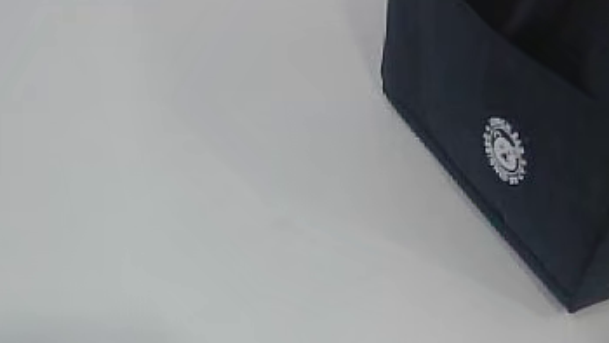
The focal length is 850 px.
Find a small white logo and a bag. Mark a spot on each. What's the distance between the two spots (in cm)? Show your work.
Small white logo: at (505, 147), depth ≈ 43.3 cm
Bag: at (604, 42), depth ≈ 35.6 cm
Gap in the image plane ≈ 4.4 cm
Depth gap = 43.3 - 35.6 = 7.7 cm
Total distance = √(gap in the image plane² + depth gap²) = √(4.4² + 7.7²) = 8.9 cm
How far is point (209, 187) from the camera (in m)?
0.515
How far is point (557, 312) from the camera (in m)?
0.450
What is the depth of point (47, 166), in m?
0.530
